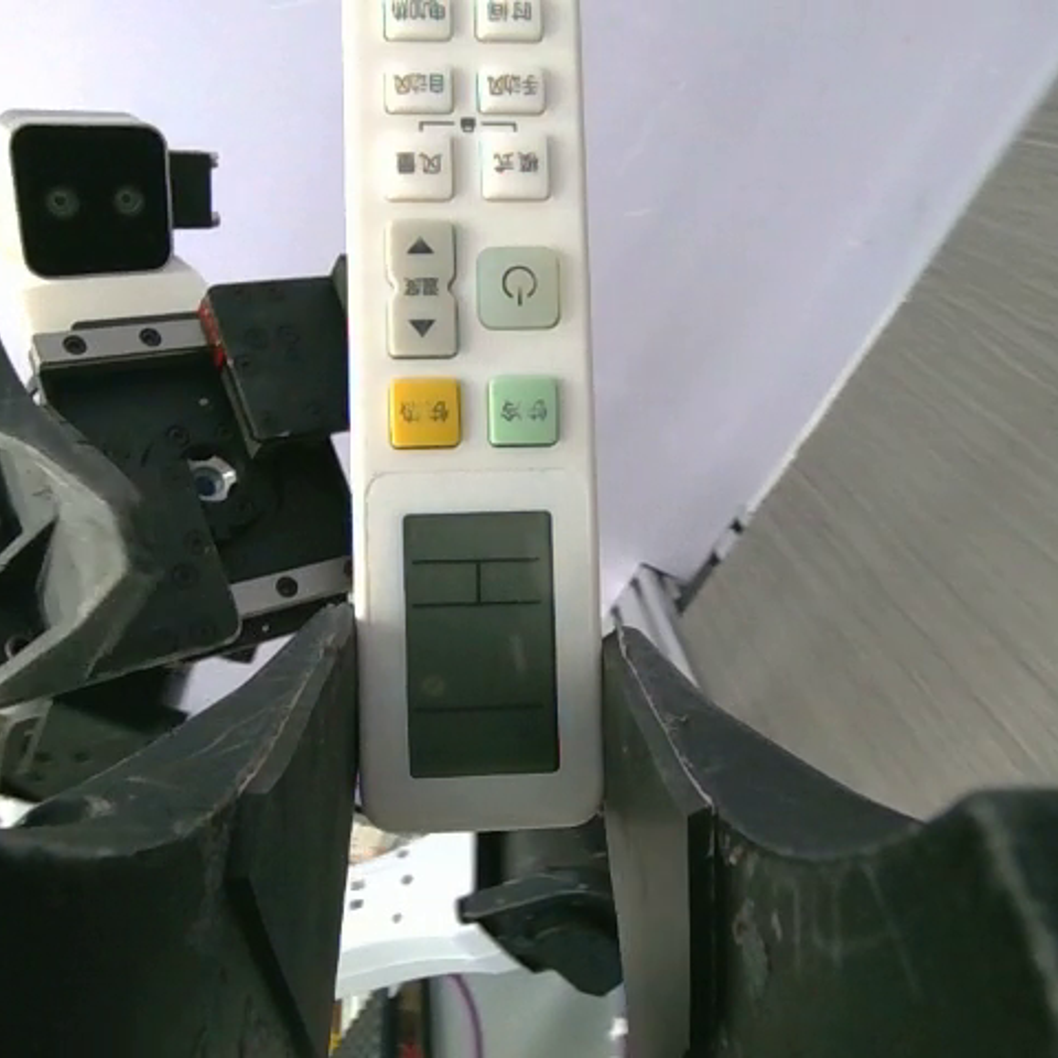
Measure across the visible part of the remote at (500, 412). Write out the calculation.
Real span ≈ 3.4 cm
Endpoints: (352, 417), (592, 409)
Span in the image = √((592 − 352)² + (417 − 409)²) = 240 px
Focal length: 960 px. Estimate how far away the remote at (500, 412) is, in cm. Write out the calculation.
Depth = focal length × real span / span in the image = 960 × 3.4 / 240 = 13.6 cm
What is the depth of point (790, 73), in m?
0.576
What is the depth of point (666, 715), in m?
0.101
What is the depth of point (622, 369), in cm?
66.1
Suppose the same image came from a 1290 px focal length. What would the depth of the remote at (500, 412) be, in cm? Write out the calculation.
Depth = focal length × real span / span in the image = 1290 × 3.4 / 240 = 18.3 cm
